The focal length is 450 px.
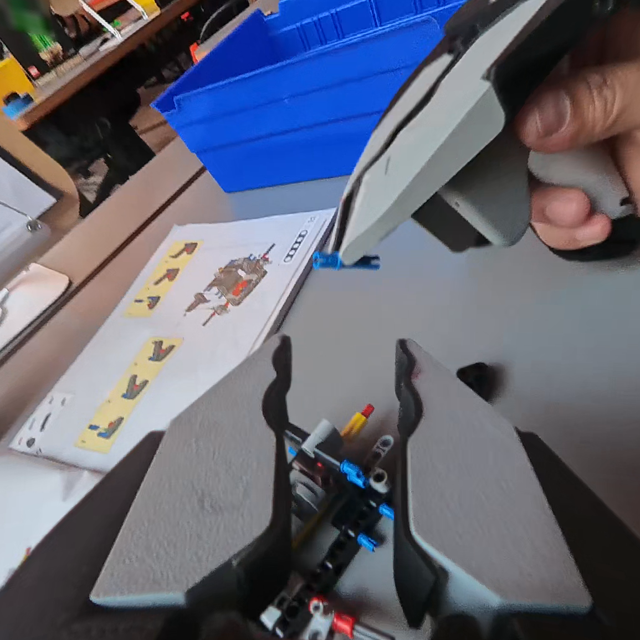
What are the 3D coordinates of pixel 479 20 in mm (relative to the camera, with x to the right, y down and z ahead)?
(60, -108, 181)

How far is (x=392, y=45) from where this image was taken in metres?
0.327

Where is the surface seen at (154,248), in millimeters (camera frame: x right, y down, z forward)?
(-173, -68, 503)

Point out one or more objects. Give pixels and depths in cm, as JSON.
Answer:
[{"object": "partly built lego assembly", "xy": [334, 513], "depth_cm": 19.9}, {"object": "grey table", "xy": [619, 427], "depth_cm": 17.5}, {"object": "blue pin", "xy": [324, 261], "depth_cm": 15.2}, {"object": "open instruction booklet", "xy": [210, 306], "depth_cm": 36.6}, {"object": "blue bin", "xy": [320, 93], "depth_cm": 37.8}]

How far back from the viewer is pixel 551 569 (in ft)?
0.196

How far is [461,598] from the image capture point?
0.059 meters

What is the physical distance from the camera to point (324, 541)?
0.193 metres

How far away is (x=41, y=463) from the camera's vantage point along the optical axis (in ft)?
0.970

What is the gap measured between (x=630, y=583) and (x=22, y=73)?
2.131 m

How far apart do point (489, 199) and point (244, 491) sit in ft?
0.434

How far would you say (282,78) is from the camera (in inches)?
14.98

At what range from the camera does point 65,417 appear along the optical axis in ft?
1.117

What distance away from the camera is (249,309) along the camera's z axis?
340 mm
